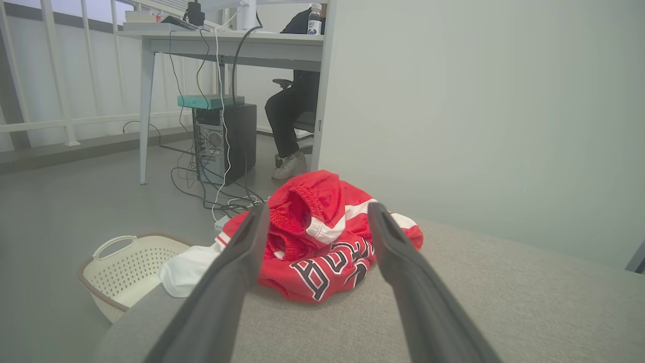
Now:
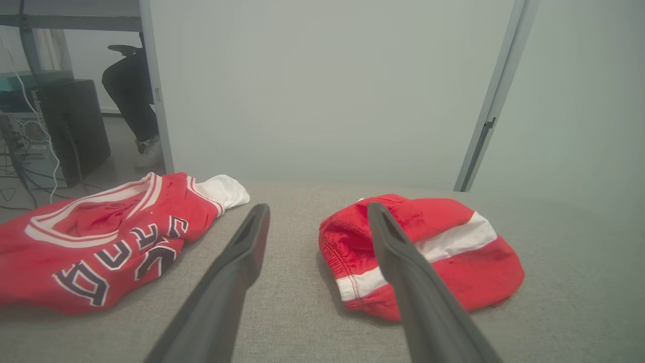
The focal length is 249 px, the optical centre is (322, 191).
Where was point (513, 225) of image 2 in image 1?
out of view
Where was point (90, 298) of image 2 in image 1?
[314, 292]
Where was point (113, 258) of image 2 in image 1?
[335, 263]
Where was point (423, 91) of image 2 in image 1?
[599, 147]
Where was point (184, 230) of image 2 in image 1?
[372, 252]
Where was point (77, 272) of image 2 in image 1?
[312, 268]
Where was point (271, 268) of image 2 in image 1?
hidden
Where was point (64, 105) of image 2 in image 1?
[237, 122]
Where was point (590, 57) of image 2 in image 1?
out of view
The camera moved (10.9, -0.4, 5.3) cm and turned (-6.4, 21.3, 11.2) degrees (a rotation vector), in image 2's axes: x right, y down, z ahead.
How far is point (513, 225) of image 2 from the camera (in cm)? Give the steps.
In image 1: out of view, so can't triangulate
Estimated depth ≈ 41.1 cm
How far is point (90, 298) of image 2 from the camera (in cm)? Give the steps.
In image 1: (314, 292)
Lens distortion: too large to triangulate
Estimated depth ≈ 19.8 cm
